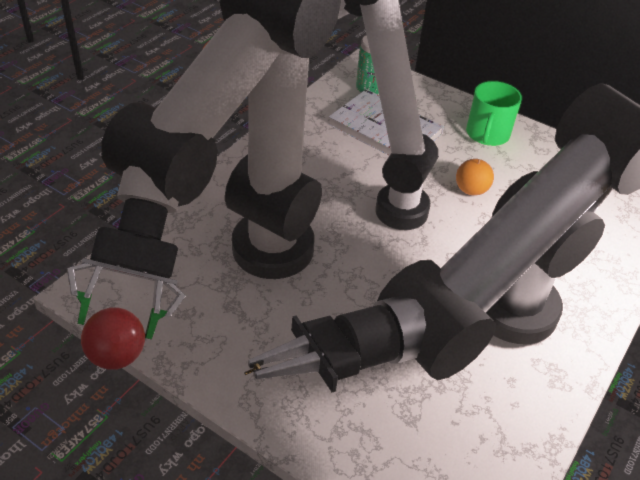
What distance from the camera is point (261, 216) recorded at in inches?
43.50

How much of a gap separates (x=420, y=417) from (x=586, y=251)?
0.324 meters

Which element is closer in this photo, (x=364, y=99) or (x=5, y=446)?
(x=364, y=99)

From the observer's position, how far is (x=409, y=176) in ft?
3.924

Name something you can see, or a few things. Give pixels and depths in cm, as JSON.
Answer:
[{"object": "mug", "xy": [490, 118], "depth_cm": 139.2}]

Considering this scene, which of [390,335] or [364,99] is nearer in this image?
[390,335]

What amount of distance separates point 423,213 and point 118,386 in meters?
1.134

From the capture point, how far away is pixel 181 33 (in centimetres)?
330.2

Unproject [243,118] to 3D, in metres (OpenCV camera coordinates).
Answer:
(-0.298, -0.473, 2.888)

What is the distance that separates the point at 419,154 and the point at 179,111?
1.405ft

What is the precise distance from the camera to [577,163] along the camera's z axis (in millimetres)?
935

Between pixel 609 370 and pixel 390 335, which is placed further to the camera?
pixel 609 370

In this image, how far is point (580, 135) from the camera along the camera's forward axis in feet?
3.150

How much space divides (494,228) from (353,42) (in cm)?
255.1

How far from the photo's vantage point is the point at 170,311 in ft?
3.114

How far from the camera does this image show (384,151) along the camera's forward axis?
1.424 meters

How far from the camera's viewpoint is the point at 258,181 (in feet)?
3.548

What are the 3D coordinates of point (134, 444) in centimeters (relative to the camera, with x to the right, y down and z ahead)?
(-47.5, 52.4, 189.8)
